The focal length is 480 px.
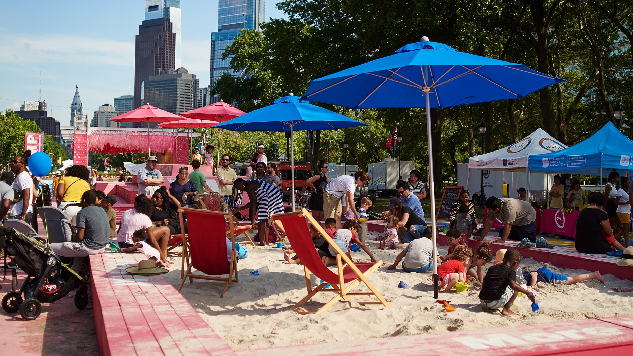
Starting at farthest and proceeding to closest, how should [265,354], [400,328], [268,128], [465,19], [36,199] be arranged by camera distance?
[465,19] → [268,128] → [36,199] → [400,328] → [265,354]

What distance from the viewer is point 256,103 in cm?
3984

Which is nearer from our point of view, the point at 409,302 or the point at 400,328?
the point at 400,328

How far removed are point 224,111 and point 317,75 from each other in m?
10.4

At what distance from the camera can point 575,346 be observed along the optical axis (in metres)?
2.87

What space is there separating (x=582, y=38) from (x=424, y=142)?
18012 millimetres

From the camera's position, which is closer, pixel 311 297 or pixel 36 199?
pixel 311 297

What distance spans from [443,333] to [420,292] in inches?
89.2

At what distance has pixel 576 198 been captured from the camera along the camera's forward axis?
11719 millimetres

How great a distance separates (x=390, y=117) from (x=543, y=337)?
23.1 metres

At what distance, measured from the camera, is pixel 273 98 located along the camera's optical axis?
38.1m

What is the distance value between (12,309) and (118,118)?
38.5ft

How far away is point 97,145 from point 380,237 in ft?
50.3

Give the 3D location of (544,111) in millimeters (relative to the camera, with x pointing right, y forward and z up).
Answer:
(8623, 18141, 2494)

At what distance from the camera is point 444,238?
9.09m

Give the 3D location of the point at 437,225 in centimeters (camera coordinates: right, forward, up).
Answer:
(285, 1130, -111)

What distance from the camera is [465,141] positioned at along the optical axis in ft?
131

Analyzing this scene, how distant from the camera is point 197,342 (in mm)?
2879

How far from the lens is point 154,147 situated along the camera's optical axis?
1978cm

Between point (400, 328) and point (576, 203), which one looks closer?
point (400, 328)

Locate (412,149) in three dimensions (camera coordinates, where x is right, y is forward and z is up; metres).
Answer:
(8.10, 40.41, 2.41)

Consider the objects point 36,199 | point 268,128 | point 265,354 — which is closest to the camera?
point 265,354

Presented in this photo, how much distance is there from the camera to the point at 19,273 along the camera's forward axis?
6.59m
